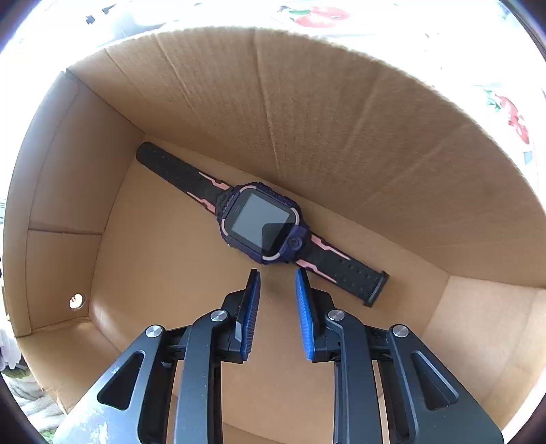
Prompt: please estimate depth for the spot at pixel (x=216, y=333)
Response: 6.5 centimeters

Prompt: What is the direct line distance between the spot at pixel (x=348, y=344) and the spot at pixel (x=284, y=392)?
Response: 11.1 centimeters

Prompt: Which is further into the scene, the spot at pixel (x=348, y=344) or the spot at pixel (x=113, y=223)?
Response: the spot at pixel (x=113, y=223)

Prompt: Along the viewing direction, how far away is the spot at pixel (x=220, y=334)?
Response: 6.6 centimeters

Prompt: I'd like the distance from the camera to the spot at pixel (x=284, y=392).
Response: 12.5 centimeters

Prompt: Is the spot at pixel (x=216, y=372) nearer to the point the photo was taken from than the spot at pixel (x=144, y=199)?
Response: yes

Prompt: Give the 3D distance separating the spot at pixel (x=220, y=334) and the spot at pixel (x=144, y=199).
Response: 13.3 centimeters

